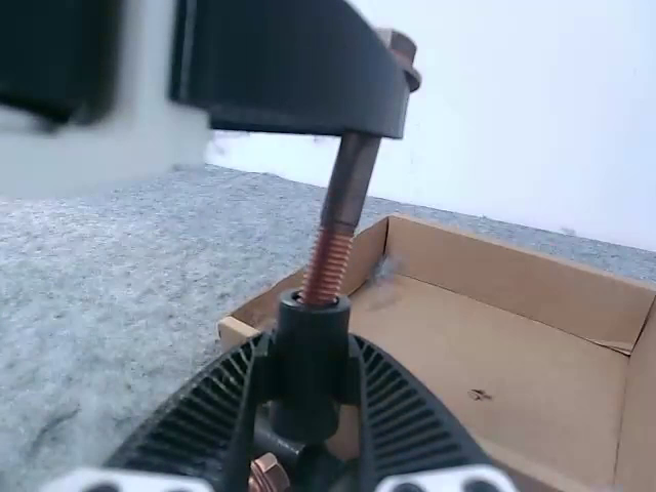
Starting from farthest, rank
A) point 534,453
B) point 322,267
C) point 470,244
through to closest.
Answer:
point 470,244 → point 534,453 → point 322,267

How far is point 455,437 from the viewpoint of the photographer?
0.083 meters

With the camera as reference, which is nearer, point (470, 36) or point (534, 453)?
point (534, 453)

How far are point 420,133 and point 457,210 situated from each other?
8.2 cm

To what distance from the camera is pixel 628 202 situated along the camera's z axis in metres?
0.382

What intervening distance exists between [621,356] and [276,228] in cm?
26.0

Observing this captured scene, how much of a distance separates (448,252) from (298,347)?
20.2 centimetres

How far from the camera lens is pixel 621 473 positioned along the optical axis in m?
0.176

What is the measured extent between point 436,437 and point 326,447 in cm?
10.8

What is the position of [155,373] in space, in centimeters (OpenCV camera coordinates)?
(-8.7, 6.0, 22.0)

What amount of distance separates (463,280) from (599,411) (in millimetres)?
106

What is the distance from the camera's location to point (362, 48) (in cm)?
7.4

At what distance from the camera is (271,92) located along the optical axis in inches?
2.32

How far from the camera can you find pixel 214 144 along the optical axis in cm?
55.2

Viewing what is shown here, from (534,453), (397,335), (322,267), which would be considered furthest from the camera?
(397,335)

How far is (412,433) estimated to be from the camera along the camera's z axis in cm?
8.6

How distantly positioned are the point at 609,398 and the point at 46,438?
249 mm

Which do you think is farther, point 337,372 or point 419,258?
point 419,258

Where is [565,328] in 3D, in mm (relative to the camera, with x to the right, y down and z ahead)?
(133, 48, 272)

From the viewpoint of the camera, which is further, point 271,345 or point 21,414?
point 21,414

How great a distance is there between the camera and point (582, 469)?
185 mm

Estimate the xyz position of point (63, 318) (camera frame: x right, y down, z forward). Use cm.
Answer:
(-15.2, 4.0, 25.6)

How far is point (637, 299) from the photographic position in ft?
0.805
